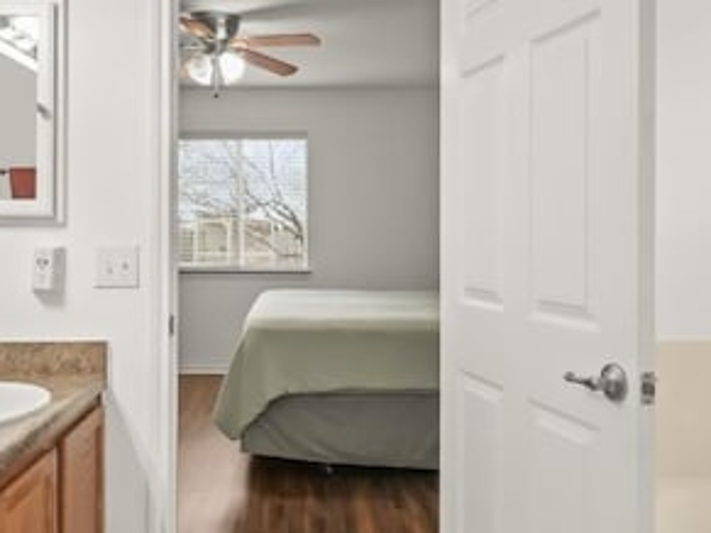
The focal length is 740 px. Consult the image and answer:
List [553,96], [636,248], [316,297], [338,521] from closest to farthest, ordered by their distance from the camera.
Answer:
[636,248], [553,96], [338,521], [316,297]

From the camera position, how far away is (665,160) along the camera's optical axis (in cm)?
215

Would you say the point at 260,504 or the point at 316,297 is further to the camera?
the point at 316,297

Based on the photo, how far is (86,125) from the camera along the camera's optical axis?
6.93 ft

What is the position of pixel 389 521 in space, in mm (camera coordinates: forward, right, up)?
(3058, 136, -1065)

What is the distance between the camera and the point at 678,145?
2.16 metres

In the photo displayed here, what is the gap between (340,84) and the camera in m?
6.56

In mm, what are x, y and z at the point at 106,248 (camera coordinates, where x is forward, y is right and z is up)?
(2105, -728, 52)

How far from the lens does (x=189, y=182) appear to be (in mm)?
6629

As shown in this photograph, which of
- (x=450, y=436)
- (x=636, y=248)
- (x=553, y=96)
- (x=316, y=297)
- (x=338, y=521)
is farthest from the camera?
(x=316, y=297)

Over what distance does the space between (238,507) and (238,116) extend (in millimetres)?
4221

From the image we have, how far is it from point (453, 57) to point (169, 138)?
0.83 metres

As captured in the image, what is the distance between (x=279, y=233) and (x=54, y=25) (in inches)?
184

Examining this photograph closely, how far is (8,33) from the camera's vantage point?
2.09 m

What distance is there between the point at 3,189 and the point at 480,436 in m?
1.50

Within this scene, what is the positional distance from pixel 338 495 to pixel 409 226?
3762 millimetres

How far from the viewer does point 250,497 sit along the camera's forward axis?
3301 millimetres

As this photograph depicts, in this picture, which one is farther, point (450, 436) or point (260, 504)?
point (260, 504)

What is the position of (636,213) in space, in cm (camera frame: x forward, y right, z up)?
(135, 50, 9)

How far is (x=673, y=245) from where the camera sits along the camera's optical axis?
7.08ft

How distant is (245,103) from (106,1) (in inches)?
179

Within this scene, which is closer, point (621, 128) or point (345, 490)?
point (621, 128)

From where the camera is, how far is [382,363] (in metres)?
3.58
